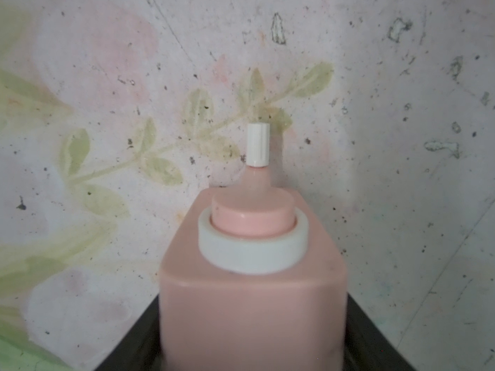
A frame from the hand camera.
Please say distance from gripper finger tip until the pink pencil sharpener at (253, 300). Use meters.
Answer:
Distance is 0.038 m.
